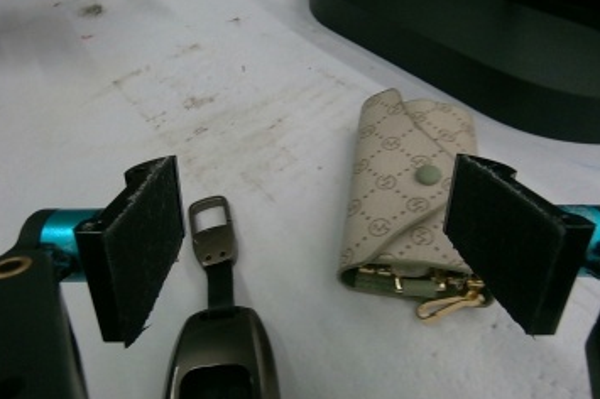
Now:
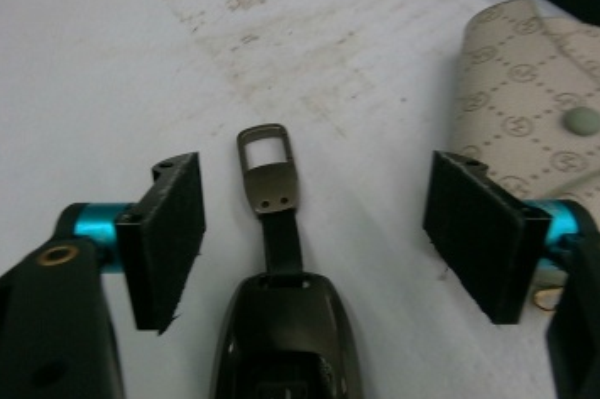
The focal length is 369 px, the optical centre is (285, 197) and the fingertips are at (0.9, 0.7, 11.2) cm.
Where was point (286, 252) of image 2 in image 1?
[221, 293]
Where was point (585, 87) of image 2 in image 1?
[431, 150]
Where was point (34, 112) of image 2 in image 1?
[26, 202]
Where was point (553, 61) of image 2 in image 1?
[411, 133]
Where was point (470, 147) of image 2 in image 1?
[355, 201]
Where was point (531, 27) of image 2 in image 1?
[397, 110]
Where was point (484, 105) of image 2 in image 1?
[365, 168]
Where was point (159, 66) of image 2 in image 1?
[129, 158]
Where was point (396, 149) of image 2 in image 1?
[313, 207]
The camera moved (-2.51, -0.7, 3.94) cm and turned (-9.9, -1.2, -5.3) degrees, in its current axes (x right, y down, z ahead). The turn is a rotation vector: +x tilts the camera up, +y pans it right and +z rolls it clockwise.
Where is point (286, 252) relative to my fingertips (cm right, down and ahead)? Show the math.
Same point in image 1: (221, 293)
Lens distortion: small
With the camera's turn undone = (221, 293) rotated by (9.9, 1.2, 5.3) degrees = (225, 221)
Shift in x = 225 - 286 = -61 px
Pixels from centre = 225 - 285 = -60 px
Depth = (focal length × move right - pixels from centre × move ahead) / shift = (369 × (-2.51) - (-60) × 3.94) / (-61) = (-926.19 - (-236.4)) / (-61) = -689.79 / (-61) = 11.3 cm
Right of the camera = (x - centre x) × depth / focal length = (286 - 285) × 11.3 / 369 = 0.0 cm
Down from the camera = (y - centre y) × depth / focal length = (252 - 197) × 11.3 / 369 = 1.7 cm
Offset = (right, down, depth) - fingertips = (0.0, 1.7, 11.3) - (0.9, 0.7, 11.2) = (-0.9, 1.0, 0.1) cm
If I closed now, would that point be between the fingertips? maybe
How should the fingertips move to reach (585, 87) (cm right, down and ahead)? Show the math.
Same point in image 1: (431, 150)
Lens distortion: small
With the camera's turn undone = (431, 150) rotated by (9.9, 1.2, 5.3) degrees = (452, 97)
Shift in x = 452 - 585 = -133 px
Pixels from centre = 452 - 285 = 167 px
Depth = (focal length × move right - pixels from centre × move ahead) / shift = (369 × (-2.51) - 167 × 3.94) / (-133) = (-926.19 - 657.98) / (-133) = -1584.17 / (-133) = 11.9 cm
Right of the camera = (x - centre x) × depth / focal length = (585 - 285) × 11.9 / 369 = 9.7 cm
Down from the camera = (y - centre y) × depth / focal length = (87 - 197) × 11.9 / 369 = -3.5 cm
Offset = (right, down, depth) - fingertips = (9.7, -3.5, 11.9) - (0.9, 0.7, 11.2) = (8.8, -4.2, 0.7) cm
If I closed now, would that point be between the fingertips? no
